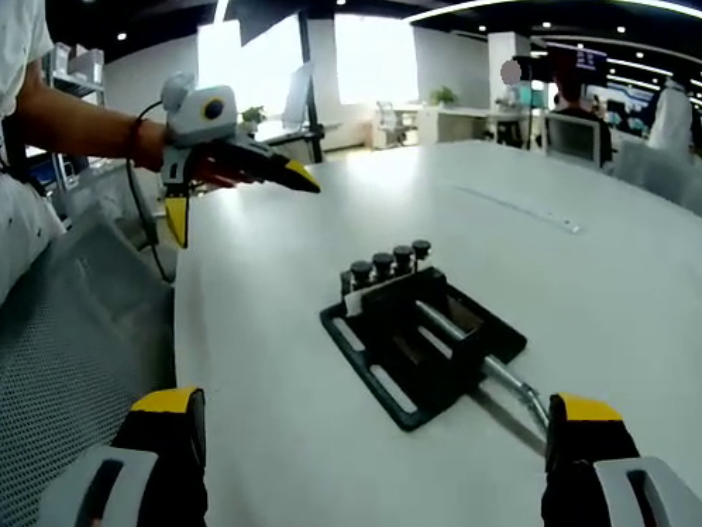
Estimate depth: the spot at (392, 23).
408.7cm

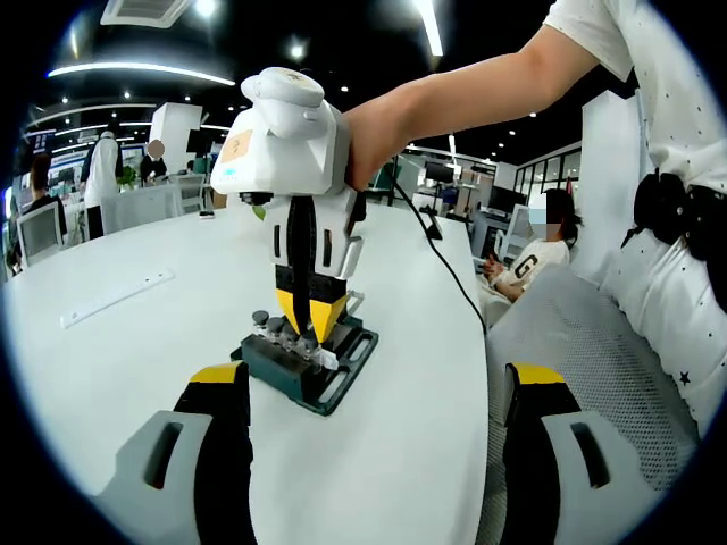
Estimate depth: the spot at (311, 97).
9.5cm

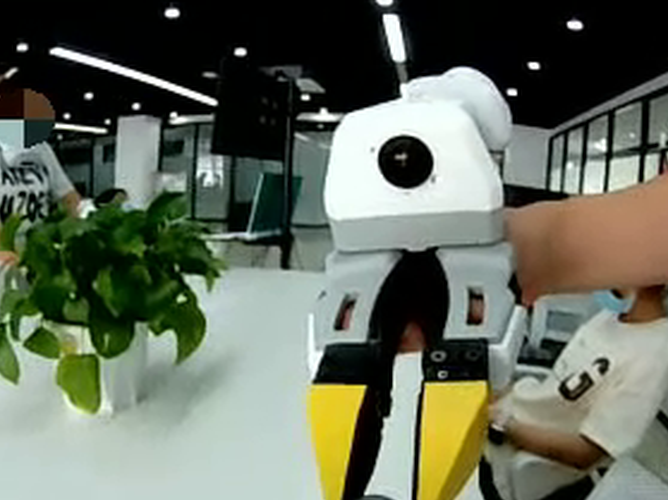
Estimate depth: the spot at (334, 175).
22.6cm

